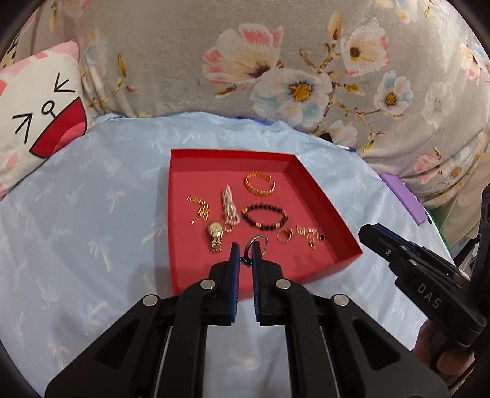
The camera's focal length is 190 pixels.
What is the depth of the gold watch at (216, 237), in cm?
24.7
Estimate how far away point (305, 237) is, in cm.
28.1
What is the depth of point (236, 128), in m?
0.438
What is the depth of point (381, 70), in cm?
32.8
